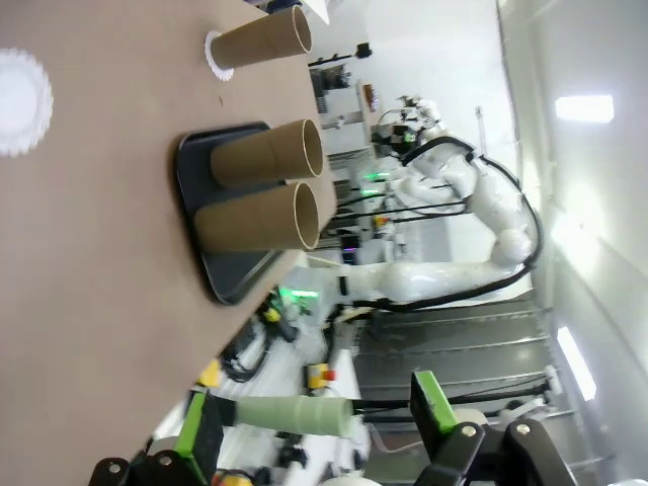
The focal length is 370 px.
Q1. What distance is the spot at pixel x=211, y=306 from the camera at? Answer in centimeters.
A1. It's roughly 51.3 cm from the lens.

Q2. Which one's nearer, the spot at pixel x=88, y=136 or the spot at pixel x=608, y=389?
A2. The spot at pixel x=88, y=136, it seems.

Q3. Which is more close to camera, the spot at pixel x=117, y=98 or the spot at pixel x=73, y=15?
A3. The closer one is the spot at pixel x=73, y=15.

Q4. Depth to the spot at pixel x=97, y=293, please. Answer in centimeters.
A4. Roughly 32.4 cm.

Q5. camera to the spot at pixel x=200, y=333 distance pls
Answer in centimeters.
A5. 48.3 cm, roughly.

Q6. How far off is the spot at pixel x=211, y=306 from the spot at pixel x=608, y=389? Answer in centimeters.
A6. approx 330.3 cm

